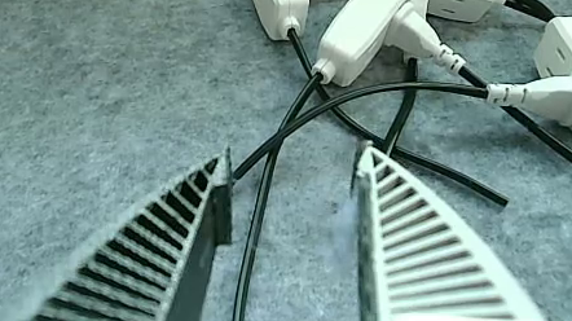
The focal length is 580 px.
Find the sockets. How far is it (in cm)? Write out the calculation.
Position in the image: (361, 26)
Endpoints: (336, 14), (381, 46)
Apparent size = √((381 − 336)² + (46 − 14)²) = 55 px
Real size ≈ 2.7 cm
Depth = focal length × real size / apparent size = 580 × 2.7 / 55 = 28.5 cm
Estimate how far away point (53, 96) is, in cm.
30.5
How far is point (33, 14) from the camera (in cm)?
36.2
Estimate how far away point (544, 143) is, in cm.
26.0
